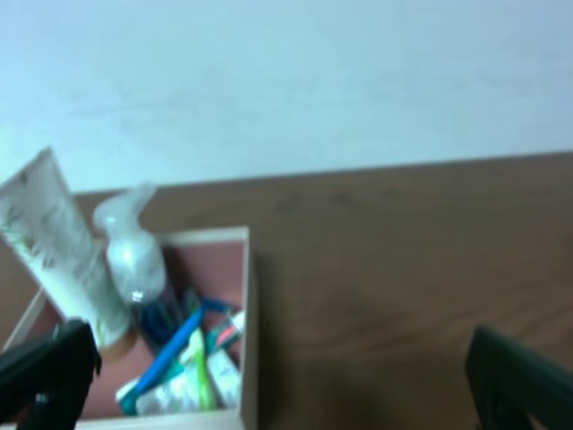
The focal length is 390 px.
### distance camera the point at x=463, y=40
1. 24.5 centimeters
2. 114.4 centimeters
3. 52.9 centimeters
3.

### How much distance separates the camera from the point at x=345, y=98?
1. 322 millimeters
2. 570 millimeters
2.

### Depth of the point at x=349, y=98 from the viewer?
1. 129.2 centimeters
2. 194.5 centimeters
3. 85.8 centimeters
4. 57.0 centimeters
4.

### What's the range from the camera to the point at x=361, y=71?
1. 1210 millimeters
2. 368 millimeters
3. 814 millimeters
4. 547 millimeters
4.

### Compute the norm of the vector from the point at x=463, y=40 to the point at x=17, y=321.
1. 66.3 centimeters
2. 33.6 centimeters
1.

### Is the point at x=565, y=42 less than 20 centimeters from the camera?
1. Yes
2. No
2.

